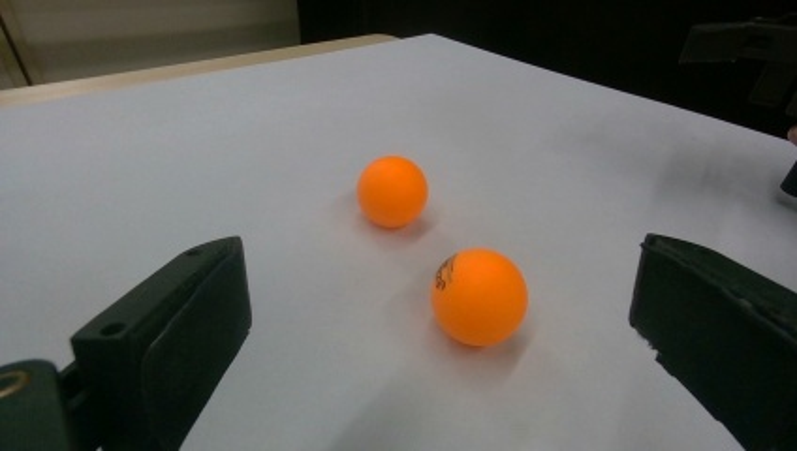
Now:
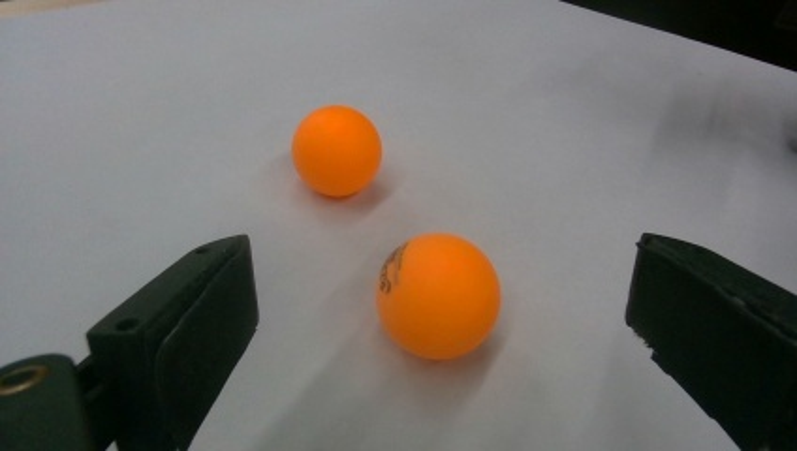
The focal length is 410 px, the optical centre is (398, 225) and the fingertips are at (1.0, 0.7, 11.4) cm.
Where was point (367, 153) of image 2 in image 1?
[418, 192]
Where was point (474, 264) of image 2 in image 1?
[509, 271]
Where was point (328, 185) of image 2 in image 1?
[385, 217]
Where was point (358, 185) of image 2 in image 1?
[409, 217]
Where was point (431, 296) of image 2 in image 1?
[476, 291]
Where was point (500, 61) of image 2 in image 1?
[522, 125]
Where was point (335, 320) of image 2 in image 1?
[394, 318]
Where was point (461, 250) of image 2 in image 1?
[499, 261]
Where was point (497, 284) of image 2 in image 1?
[525, 289]
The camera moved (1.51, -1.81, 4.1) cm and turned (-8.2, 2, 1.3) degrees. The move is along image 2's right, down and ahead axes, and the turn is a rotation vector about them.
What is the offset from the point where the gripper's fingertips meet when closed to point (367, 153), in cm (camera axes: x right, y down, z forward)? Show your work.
In image 1: (418, 192)
Lens distortion: small
Corrected for the turn = (418, 192) rotated by (8.2, -2, -1.3) degrees = (402, 132)
Parallax in x = 402 - 367 = 35 px
Pixels from centre = 402 - 398 = 4 px
Depth = (focal length · move right - pixels from centre · move ahead) / parallax = (410 · 1.51 - 4 · 4.1) / 35 = (619.1 - 16.4) / 35 = 602.7 / 35 = 17.2 cm
Right of the camera = (x - centre x) · depth / focal length = (367 - 398) · 17.2 / 410 = -1.3 cm
Down from the camera = (y - centre y) · depth / focal length = (153 - 225) · 17.2 / 410 = -3.0 cm
From the fingertips = (right, down, depth) - fingertips = (-1.3, -3.0, 17.2) - (1.0, 0.7, 11.4) = (-2.3, -3.7, 5.8) cm
Is that point where the fingertips would close? no
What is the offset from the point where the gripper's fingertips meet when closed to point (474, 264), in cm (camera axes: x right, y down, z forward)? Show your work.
In image 1: (509, 271)
Lens distortion: small
Corrected for the turn = (509, 271) rotated by (8.2, -2, -1.3) degrees = (494, 210)
Parallax in y = 210 - 264 = -54 px
Pixels from centre = 210 - 225 = -15 px
Depth = (focal length · move down - pixels from centre · move ahead) / parallax = (410 · (-1.81) - (-15) · 4.1) / (-54) = (-742.1 - (-61.5)) / (-54) = -680.6 / (-54) = 12.6 cm
Right of the camera = (x - centre x) · depth / focal length = (474 - 398) · 12.6 / 410 = 2.3 cm
Down from the camera = (y - centre y) · depth / focal length = (264 - 225) · 12.6 / 410 = 1.2 cm
From the fingertips = (right, down, depth) - fingertips = (2.3, 1.2, 12.6) - (1.0, 0.7, 11.4) = (1.3, 0.5, 1.2) cm
Is that point where the fingertips would close? maybe
